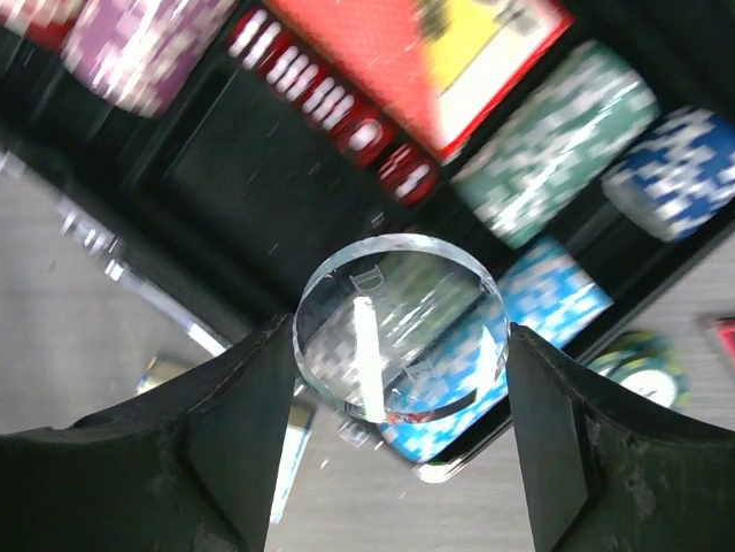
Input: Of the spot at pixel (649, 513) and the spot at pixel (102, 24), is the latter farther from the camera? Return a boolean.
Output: true
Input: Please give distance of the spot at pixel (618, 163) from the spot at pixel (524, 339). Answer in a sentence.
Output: The vector from the spot at pixel (618, 163) to the spot at pixel (524, 339) has a length of 10.4 cm.
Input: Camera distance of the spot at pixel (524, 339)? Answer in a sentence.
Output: The spot at pixel (524, 339) is at a depth of 12.3 cm.
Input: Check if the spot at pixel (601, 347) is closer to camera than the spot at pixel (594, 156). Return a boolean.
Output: false
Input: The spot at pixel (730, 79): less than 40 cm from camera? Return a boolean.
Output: true
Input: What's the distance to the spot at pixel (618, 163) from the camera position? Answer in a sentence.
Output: The distance between the lens and the spot at pixel (618, 163) is 18.6 cm.
